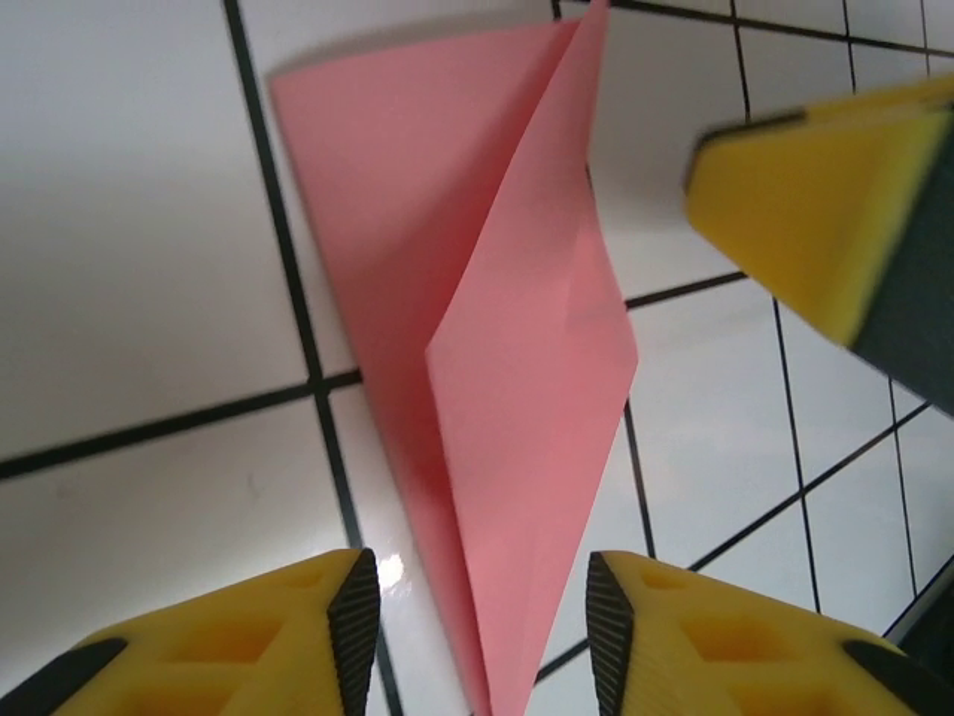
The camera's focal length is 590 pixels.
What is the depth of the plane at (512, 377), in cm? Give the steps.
Real size ≈ 16.4 cm
Opposite edges: (437, 39), (561, 598)
Size in the image = √((561 − 437)² + (598 − 39)²) = 573 px
Depth = focal length × real size / size in the image = 590 × 16.4 / 573 = 16.9 cm
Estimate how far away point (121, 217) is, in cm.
11.6
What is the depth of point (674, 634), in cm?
6.4
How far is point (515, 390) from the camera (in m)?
0.168
